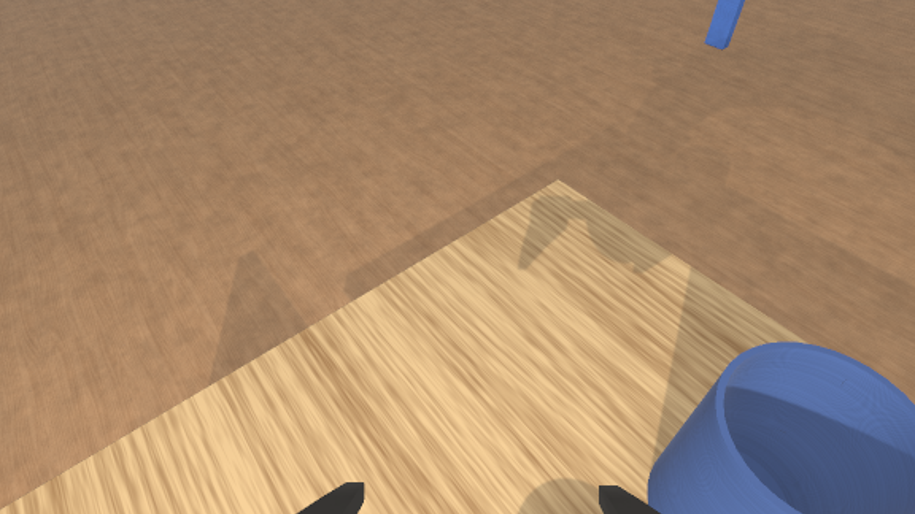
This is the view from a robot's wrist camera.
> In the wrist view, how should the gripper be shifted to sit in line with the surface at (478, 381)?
left: 0.002 meters / up: 0.002 meters
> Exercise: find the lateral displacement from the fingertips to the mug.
right: 0.167 meters
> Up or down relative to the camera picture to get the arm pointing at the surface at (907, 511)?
down
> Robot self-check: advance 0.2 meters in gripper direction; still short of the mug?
no
